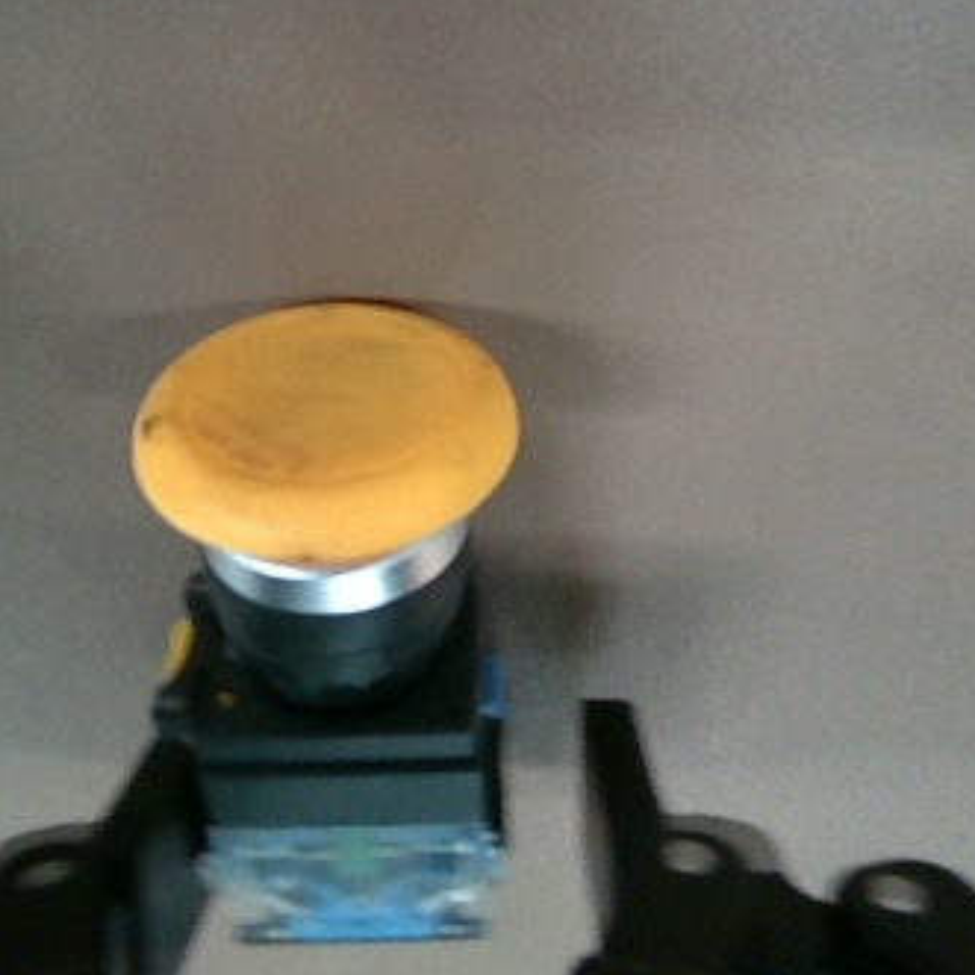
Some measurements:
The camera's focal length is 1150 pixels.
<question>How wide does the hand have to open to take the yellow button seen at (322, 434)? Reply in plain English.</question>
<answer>I'd say 38 mm.</answer>
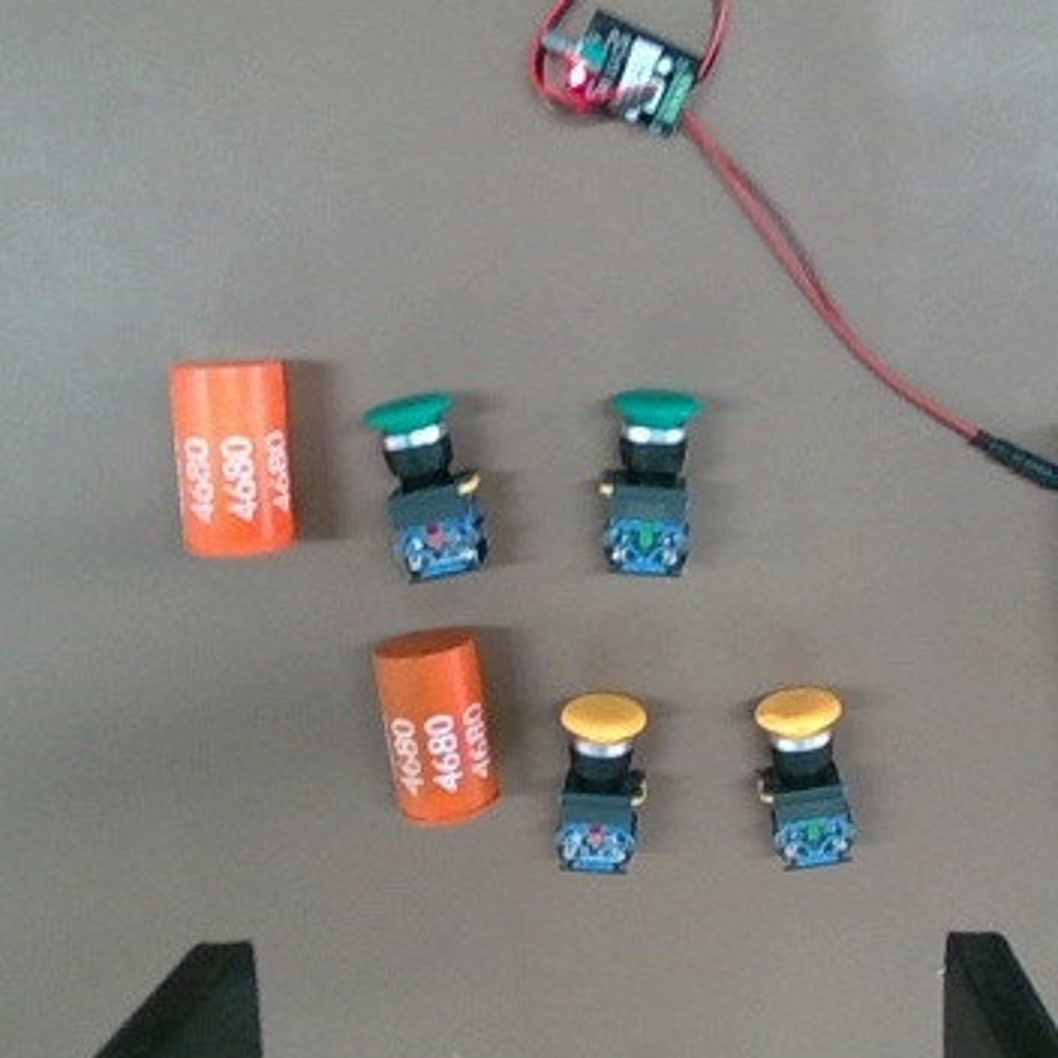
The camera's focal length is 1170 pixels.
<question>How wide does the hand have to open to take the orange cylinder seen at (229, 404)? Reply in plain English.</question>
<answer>I'd say 45 mm.</answer>
